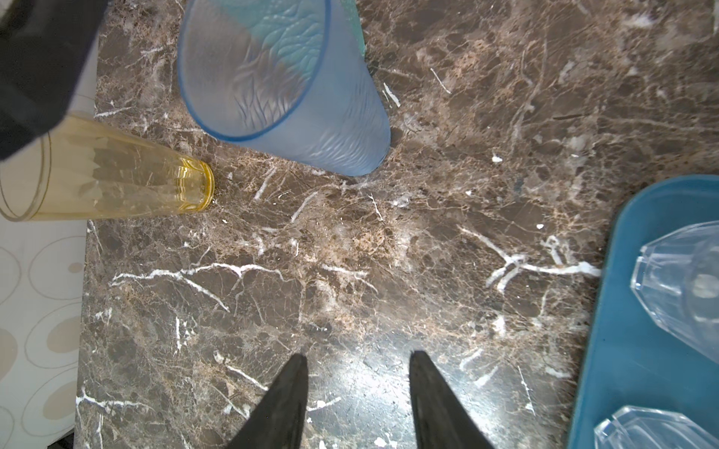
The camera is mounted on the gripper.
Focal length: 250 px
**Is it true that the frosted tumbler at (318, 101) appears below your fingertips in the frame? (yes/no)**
no

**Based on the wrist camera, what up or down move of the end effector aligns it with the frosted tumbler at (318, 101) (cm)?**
up: 8.3

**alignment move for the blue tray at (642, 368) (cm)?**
right: 18.5 / down: 6.5

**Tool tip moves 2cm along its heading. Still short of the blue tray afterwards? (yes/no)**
yes

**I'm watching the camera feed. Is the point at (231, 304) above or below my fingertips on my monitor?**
above

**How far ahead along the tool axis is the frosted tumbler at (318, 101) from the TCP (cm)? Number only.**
5.2

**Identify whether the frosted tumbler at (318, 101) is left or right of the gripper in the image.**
left

